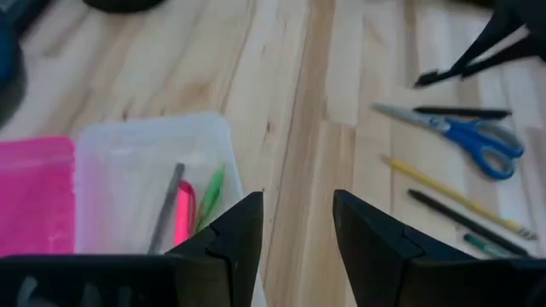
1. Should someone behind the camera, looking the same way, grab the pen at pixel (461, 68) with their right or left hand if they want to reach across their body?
left
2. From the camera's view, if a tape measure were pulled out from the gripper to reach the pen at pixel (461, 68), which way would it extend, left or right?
right
